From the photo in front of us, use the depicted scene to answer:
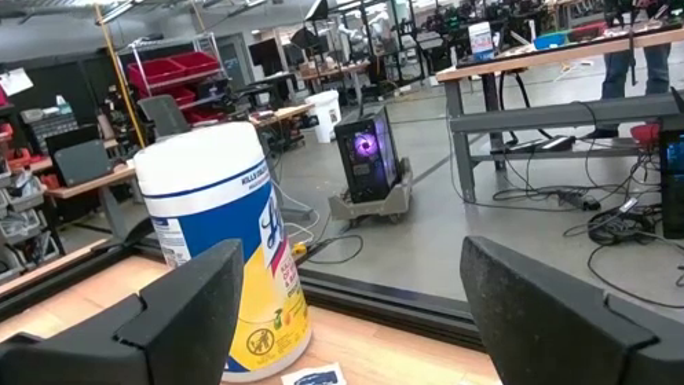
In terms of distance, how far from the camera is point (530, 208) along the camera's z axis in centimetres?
250.7

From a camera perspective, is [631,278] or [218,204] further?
[631,278]

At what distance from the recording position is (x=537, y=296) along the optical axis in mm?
79

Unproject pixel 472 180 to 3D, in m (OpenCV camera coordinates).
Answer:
(0.778, -0.073, 2.746)

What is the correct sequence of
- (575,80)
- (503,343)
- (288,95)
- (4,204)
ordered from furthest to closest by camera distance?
(288,95)
(575,80)
(4,204)
(503,343)

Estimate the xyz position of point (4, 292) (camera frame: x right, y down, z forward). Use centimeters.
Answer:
(-54.6, 16.2, 68.0)

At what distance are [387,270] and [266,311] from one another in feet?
6.094

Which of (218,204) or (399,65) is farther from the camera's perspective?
(399,65)

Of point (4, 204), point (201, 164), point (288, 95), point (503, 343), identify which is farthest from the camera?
point (288, 95)

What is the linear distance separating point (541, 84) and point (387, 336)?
3700 mm

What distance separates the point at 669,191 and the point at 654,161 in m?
0.709

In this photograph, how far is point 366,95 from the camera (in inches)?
190.87

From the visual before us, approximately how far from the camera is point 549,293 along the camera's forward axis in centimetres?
7.7

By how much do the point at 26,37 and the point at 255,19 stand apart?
2191mm

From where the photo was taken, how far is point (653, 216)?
2134mm

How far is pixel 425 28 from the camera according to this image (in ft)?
15.325

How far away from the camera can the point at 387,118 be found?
10.099 feet

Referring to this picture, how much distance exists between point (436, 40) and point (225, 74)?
2027mm

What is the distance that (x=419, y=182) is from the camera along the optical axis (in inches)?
128.43

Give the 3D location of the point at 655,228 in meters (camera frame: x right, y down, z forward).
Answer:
(1.367, 0.157, 2.054)

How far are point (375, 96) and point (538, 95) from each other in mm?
1899

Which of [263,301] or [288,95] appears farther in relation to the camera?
[288,95]

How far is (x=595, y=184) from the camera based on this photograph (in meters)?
2.525
